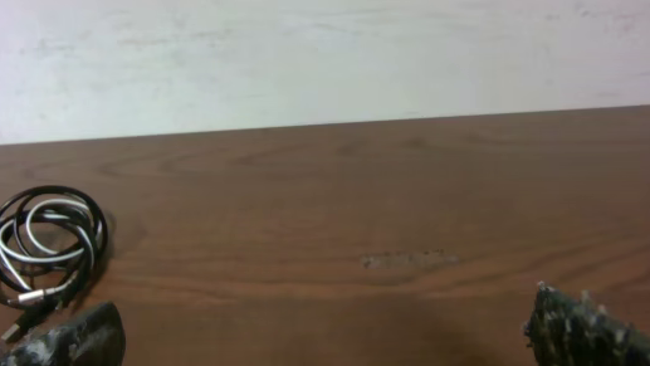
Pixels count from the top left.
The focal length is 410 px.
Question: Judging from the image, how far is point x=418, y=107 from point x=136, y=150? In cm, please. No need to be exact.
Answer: 41 cm

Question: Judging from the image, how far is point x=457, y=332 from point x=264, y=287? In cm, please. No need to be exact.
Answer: 15 cm

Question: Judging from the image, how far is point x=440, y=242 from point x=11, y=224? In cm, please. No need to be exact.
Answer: 39 cm

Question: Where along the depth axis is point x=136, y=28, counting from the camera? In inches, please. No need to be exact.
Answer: 21 in

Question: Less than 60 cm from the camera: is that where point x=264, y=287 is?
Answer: Yes

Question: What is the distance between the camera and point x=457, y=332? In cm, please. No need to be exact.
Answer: 28 cm

